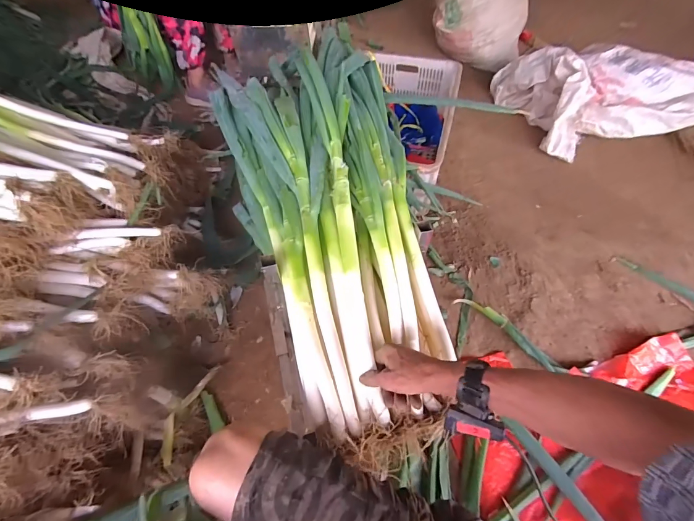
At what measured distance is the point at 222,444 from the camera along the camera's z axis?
1.444ft

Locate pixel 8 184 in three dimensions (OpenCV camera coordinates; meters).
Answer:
(-0.594, -0.134, 0.608)

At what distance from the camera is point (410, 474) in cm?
76.9

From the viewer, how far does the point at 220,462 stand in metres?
0.426

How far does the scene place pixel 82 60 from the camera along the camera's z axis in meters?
1.618

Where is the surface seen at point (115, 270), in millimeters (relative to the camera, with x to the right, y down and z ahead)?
(-481, 20, 718)

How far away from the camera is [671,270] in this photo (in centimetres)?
103.9

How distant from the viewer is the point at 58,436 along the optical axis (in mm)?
611

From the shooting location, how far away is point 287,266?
1.925ft

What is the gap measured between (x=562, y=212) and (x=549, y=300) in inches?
12.15

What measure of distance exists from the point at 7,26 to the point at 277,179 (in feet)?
5.859

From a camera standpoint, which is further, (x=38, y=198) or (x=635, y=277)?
(x=635, y=277)

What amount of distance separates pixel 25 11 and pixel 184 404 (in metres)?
2.190

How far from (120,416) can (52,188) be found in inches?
18.12

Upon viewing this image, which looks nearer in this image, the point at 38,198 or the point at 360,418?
the point at 360,418

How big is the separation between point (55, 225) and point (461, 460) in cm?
96.5

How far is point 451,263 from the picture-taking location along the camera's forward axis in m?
1.080

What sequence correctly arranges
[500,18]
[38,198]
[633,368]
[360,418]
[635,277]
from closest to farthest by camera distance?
[360,418]
[38,198]
[633,368]
[635,277]
[500,18]

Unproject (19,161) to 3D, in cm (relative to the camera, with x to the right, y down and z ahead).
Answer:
(-64.4, -19.5, 68.1)

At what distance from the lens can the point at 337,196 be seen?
0.600 m

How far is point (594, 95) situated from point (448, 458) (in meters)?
1.334

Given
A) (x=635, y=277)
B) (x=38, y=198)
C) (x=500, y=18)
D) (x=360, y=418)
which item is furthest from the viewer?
(x=500, y=18)

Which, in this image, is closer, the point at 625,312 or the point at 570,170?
the point at 625,312
